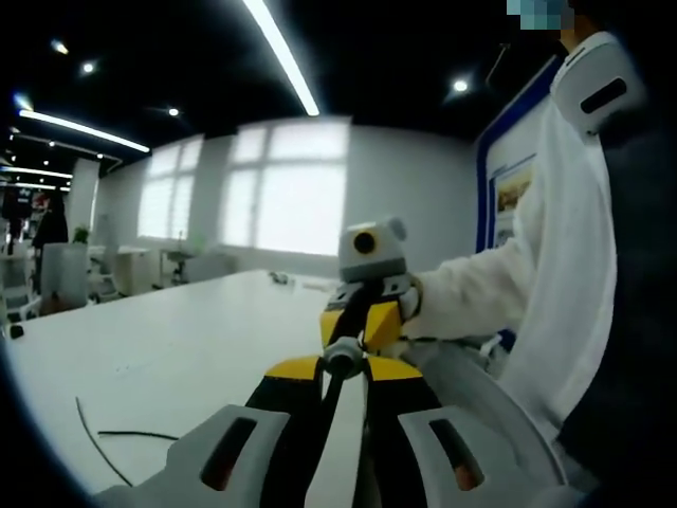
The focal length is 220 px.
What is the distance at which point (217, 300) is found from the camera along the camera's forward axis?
107.0 cm

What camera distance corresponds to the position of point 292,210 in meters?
2.633

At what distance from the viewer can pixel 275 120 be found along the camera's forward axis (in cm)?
259.7

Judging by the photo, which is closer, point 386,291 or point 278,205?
point 386,291

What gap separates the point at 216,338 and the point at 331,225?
2.054 meters

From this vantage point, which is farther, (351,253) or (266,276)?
(266,276)

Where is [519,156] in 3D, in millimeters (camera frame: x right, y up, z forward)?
(1515, 848, 1308)

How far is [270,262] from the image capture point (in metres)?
2.711

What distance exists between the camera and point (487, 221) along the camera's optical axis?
80.30 inches

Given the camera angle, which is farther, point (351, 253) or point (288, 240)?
point (288, 240)

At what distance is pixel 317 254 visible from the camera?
262.3 centimetres

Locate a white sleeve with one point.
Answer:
(471,297)

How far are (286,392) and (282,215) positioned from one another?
2.727 meters

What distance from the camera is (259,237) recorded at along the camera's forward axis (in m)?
2.707

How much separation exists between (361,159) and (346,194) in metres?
0.469

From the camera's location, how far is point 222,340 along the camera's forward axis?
0.656m

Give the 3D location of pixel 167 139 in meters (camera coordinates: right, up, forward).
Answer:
(-3.250, 2.188, 2.819)

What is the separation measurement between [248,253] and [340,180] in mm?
1484
